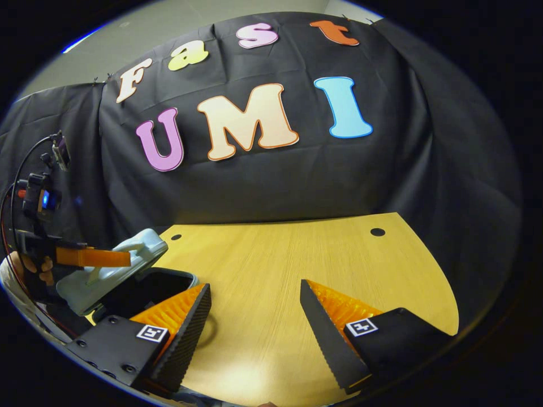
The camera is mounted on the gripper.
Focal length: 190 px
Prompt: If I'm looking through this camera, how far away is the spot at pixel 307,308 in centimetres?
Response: 12.1 centimetres

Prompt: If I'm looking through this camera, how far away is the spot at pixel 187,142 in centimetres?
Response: 67.9 centimetres

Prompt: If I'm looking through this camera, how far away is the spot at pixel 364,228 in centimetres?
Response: 62.3 centimetres

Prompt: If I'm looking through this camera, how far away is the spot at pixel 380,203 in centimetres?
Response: 68.4 centimetres

